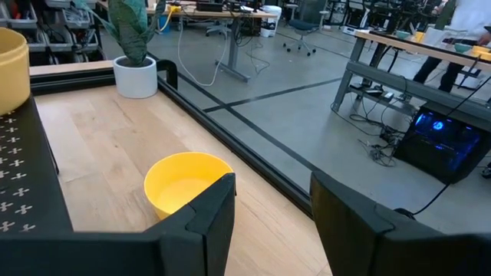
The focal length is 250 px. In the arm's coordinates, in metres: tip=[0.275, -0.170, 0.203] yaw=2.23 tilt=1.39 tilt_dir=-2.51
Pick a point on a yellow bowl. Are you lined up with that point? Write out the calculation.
Yellow bowl: pixel (11, 98)
Spot straight below the gripper: below the image
Error right in the image ≈ -0.220 m
Error up in the image ≈ 0.124 m
Image right, in the arm's axes = (cos(yaw), sin(yaw)) = (cos(2.23), sin(2.23)) = (-0.612, 0.790)
Image up, in the arm's axes = (-sin(yaw), cos(yaw)) = (-0.790, -0.612)
Move = error right × image right + error up × image up = -0.220 × (-0.612, 0.790) + 0.124 × (-0.790, -0.612) = (0.037, -0.250) m
Goal = tip + move = (0.275, -0.170) + (0.037, -0.250) = (0.312, -0.420) m
Length of the move = √(0.037² + (-0.250)²) = 0.253 m
Lined up (within 0.02 m)? 0.253 ≥ 0.02, so no
